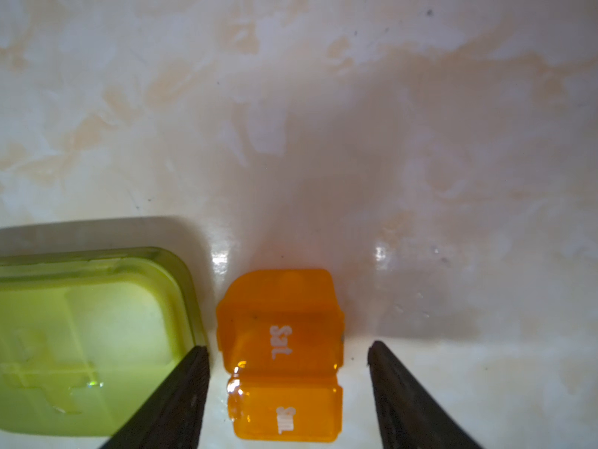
Give me the range from the camera to the spot at column 554, row 106. Report lengths in mm. Answer in a sentence.
The distance from the camera to the spot at column 554, row 106 is 83 mm.
The spot at column 113, row 410 — depth? Report lengths in mm. Answer in a sentence.
From the viewpoint of this photo, the spot at column 113, row 410 is 97 mm away.
Give me the range from the camera to the spot at column 382, row 63. Report lengths in mm. Answer in a sentence.
The distance from the camera to the spot at column 382, row 63 is 79 mm.
distance from camera to the spot at column 239, row 405? Report lengths in mm. Answer in a sentence.
The spot at column 239, row 405 appears at a camera distance of 93 mm.
Estimate the true distance between the spot at column 382, row 63 and the spot at column 515, row 103. Report lengths in mm. Answer in a sentence.
The distance of the spot at column 382, row 63 from the spot at column 515, row 103 is about 45 mm.
Who's closer to the camera, the spot at column 400, row 275 or the spot at column 292, row 81? Answer in a sentence.
Between the spot at column 400, row 275 and the spot at column 292, row 81, the one closer to the camera is the spot at column 292, row 81.
From where this photo was taken, how far away is the spot at column 515, row 103? Report lengths in mm. Answer in a sentence.
Judging by eye, the spot at column 515, row 103 is 82 mm from the camera.
How far is the spot at column 113, row 410 from the spot at column 554, row 106? Report lengths in mm. Answer in a sentence.
The direct distance between the spot at column 113, row 410 and the spot at column 554, row 106 works out to 186 mm.
